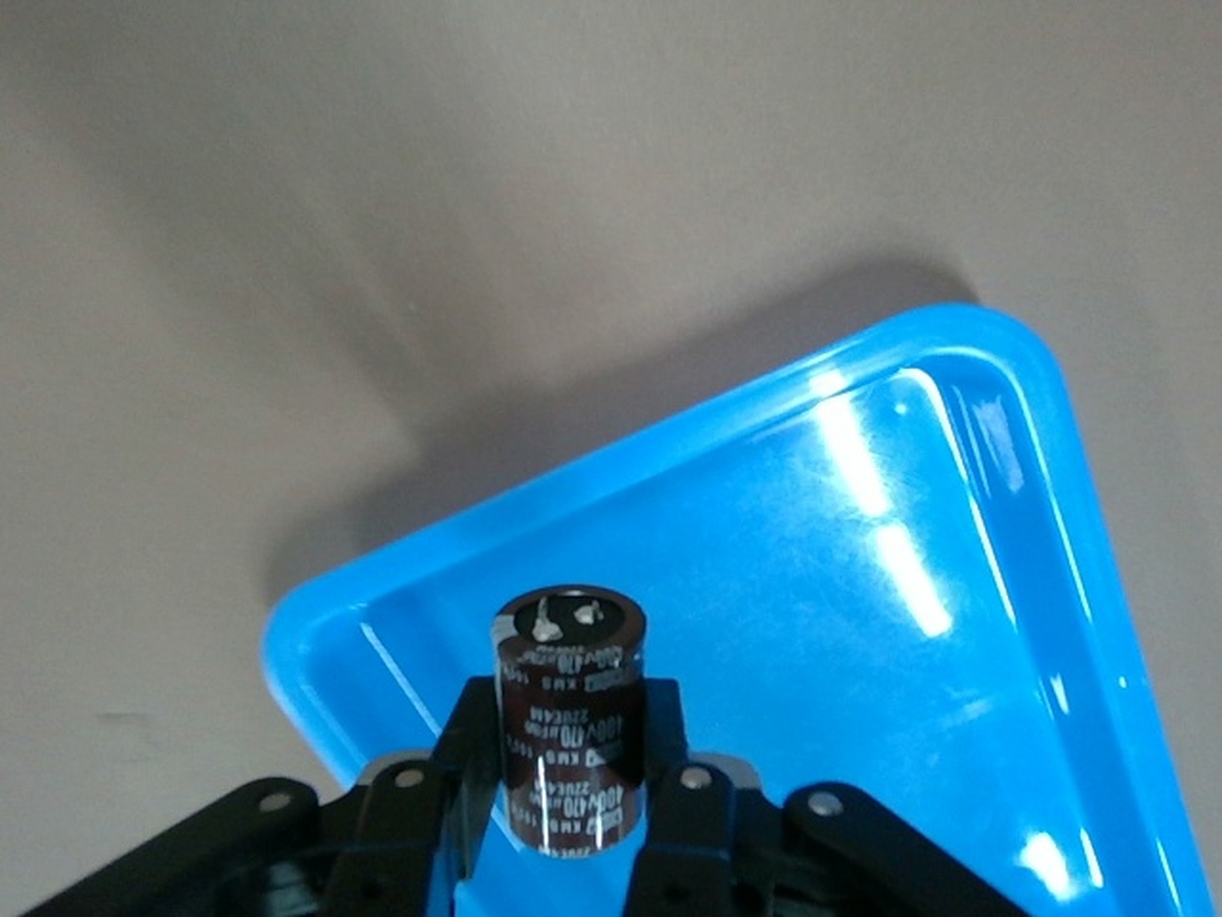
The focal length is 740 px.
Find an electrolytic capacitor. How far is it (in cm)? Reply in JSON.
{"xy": [568, 738], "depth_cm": 13.5}
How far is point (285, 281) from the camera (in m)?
0.228
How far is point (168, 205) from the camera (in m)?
0.221
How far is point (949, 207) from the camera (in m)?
0.214
